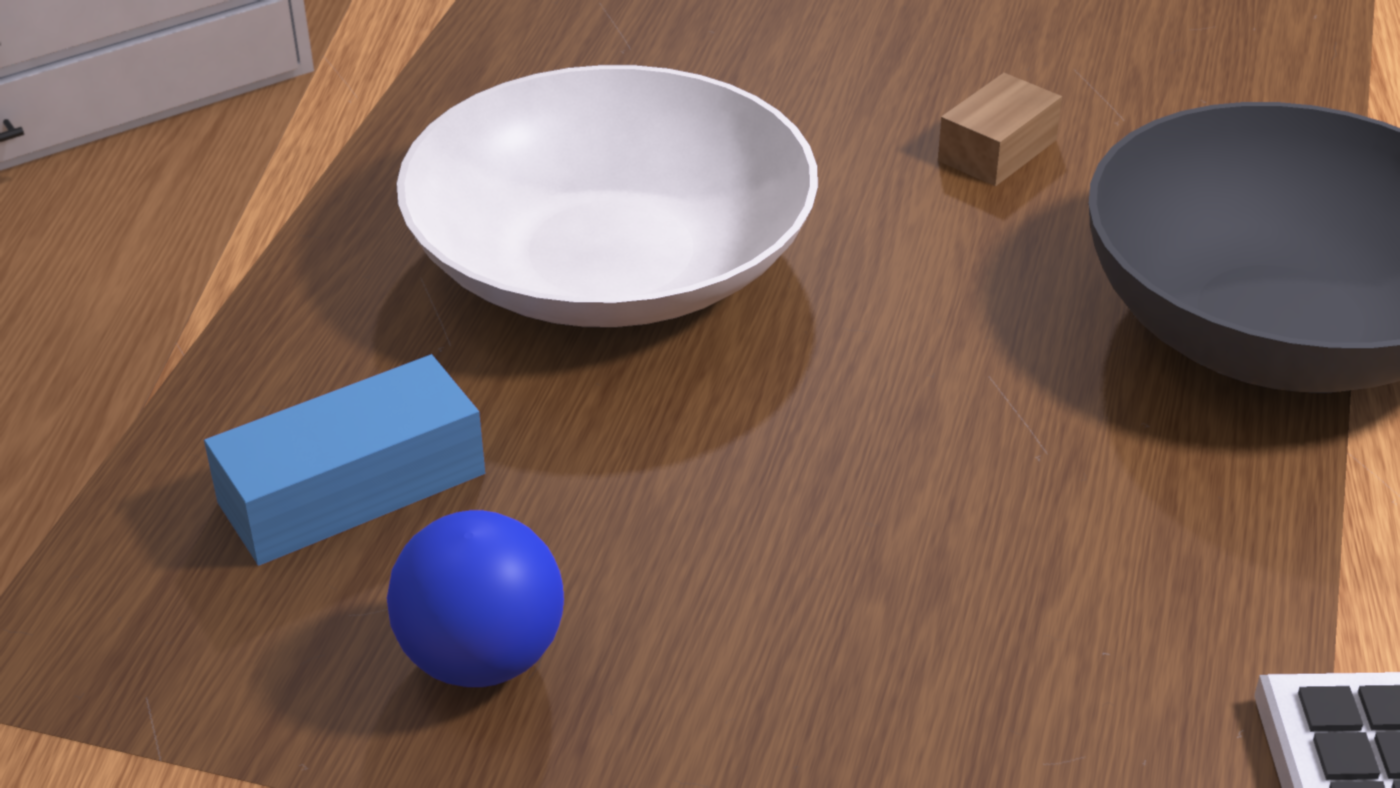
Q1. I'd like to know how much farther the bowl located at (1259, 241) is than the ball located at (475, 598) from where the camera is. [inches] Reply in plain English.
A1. Seen from the camera, the bowl located at (1259, 241) lies further off than the ball located at (475, 598) by about 8 in.

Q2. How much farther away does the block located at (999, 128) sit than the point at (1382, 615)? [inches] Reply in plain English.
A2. Taking the point at (1382, 615) as the reference, the block located at (999, 128) is farther away by 7 in.

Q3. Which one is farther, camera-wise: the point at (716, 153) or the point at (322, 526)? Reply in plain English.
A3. Of the point at (716, 153) and the point at (322, 526), the one with the larger depth is the point at (716, 153).

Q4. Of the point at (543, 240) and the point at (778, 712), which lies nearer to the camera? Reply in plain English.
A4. Measured from the camera, the closer of the point at (543, 240) and the point at (778, 712) is the point at (778, 712).

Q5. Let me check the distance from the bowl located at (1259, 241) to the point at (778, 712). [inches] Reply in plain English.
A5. Going straight from the bowl located at (1259, 241) to the point at (778, 712) covers 13 in.

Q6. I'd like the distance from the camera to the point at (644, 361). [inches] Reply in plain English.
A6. The image puts the point at (644, 361) at a depth of 31 in.

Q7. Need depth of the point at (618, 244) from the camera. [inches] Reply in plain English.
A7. The distance from the camera to the point at (618, 244) comes out to 33 in.

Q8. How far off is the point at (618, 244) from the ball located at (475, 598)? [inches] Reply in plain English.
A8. Between the ball located at (475, 598) and the point at (618, 244), the distance is 10 in.

